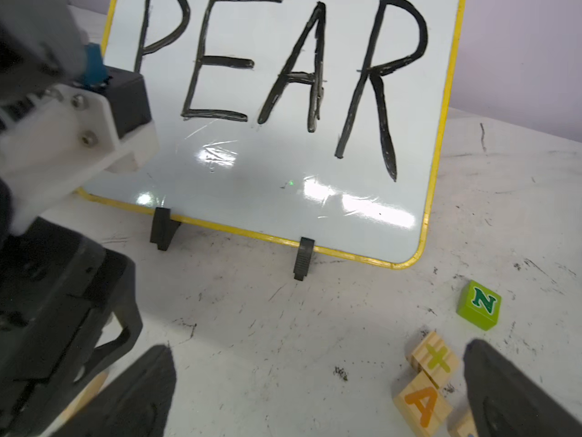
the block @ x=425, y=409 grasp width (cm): 3.2
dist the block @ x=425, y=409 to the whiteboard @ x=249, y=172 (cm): 23.2
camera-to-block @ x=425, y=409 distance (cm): 22.7
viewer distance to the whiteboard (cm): 29.6
